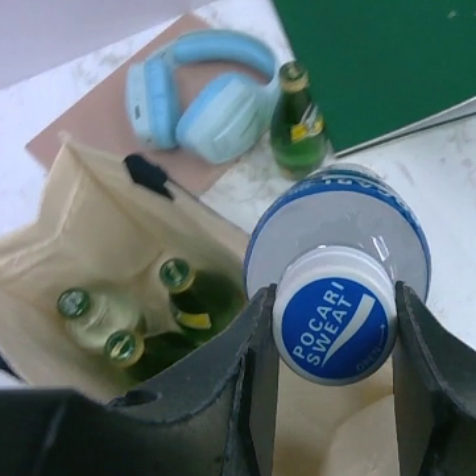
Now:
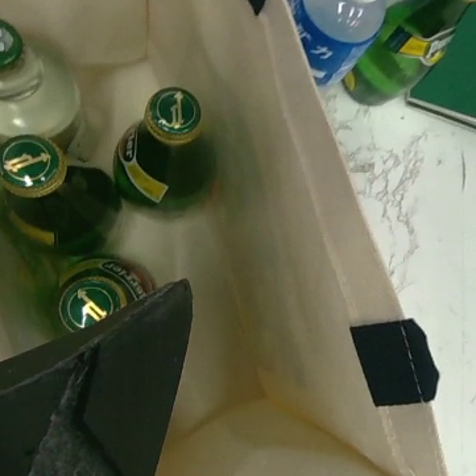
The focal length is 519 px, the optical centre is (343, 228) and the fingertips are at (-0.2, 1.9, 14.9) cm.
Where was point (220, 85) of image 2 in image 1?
[194, 240]
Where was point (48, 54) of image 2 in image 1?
[104, 289]
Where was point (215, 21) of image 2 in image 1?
[167, 214]
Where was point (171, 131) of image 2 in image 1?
[180, 284]
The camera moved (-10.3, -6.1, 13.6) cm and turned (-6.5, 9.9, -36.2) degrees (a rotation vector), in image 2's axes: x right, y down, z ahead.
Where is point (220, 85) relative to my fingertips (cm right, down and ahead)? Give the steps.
Match in image 1: (194, 240)
Lens distortion: small
Without the rotation = (194, 240) rotated by (6.5, -9.9, 36.2) degrees = (137, 57)
Parallax in x = 137 - 220 = -83 px
Pixels from centre = 137 - 343 = -206 px
Depth = (focal length × move right - pixels from centre × move ahead) / parallax = (519 × (-10.3) - (-206) × 13.6) / (-83) = (-5345.7 - (-2801.6)) / (-83) = -2544.1 / (-83) = 30.7 cm
Right of the camera = (x - centre x) × depth / focal length = (220 - 343) × 30.7 / 519 = -7.3 cm
Down from the camera = (y - centre y) × depth / focal length = (85 - 228) × 30.7 / 519 = -8.5 cm
Offset = (right, down, depth) - fingertips = (-7.3, -8.5, 30.7) - (-0.2, 1.9, 14.9) = (-7.1, -10.4, 15.8) cm
Between the fingers? no
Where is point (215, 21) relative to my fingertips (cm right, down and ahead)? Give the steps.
Match in image 1: (167, 214)
Lens distortion: small
Without the rotation = (167, 214) rotated by (6.5, -9.9, 36.2) degrees = (127, 15)
Parallax in x = 127 - 215 = -88 px
Pixels from centre = 127 - 343 = -216 px
Depth = (focal length × move right - pixels from centre × move ahead) / parallax = (519 × (-10.3) - (-216) × 13.6) / (-88) = (-5345.7 - (-2937.6)) / (-88) = -2408.1 / (-88) = 27.4 cm
Right of the camera = (x - centre x) × depth / focal length = (215 - 343) × 27.4 / 519 = -6.8 cm
Down from the camera = (y - centre y) × depth / focal length = (21 - 228) × 27.4 / 519 = -10.9 cm
Offset = (right, down, depth) - fingertips = (-6.8, -10.9, 27.4) - (-0.2, 1.9, 14.9) = (-6.6, -12.8, 12.5) cm
Between the fingers? no
